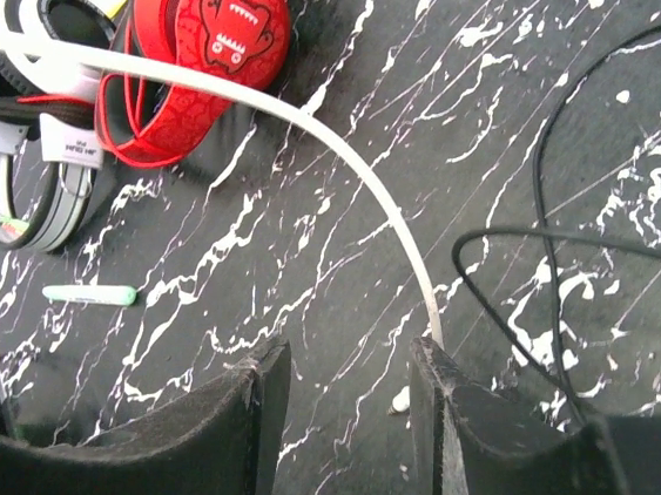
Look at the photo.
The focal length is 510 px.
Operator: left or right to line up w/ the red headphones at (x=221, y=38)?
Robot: To bring the tool in line with the red headphones at (x=221, y=38), nudge it left.
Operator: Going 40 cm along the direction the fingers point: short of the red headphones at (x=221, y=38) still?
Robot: no
